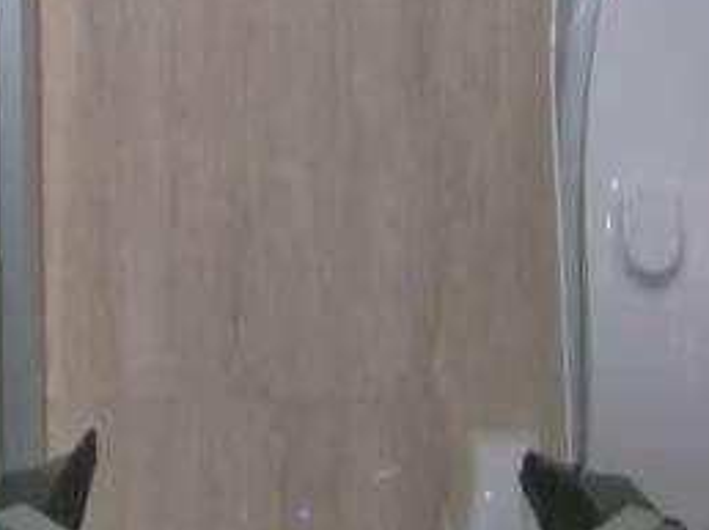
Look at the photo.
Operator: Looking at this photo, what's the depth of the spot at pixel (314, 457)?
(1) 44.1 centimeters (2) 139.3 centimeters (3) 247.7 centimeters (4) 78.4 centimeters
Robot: 4
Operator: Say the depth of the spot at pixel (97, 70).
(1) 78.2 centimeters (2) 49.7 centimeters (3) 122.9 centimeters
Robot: 1
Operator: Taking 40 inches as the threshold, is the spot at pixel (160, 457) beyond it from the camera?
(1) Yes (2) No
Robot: 2
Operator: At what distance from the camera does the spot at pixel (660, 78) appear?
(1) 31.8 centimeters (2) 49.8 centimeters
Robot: 2
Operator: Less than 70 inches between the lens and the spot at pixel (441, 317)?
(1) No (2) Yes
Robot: 2
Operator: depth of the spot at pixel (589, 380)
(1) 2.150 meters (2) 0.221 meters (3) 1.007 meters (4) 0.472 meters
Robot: 4
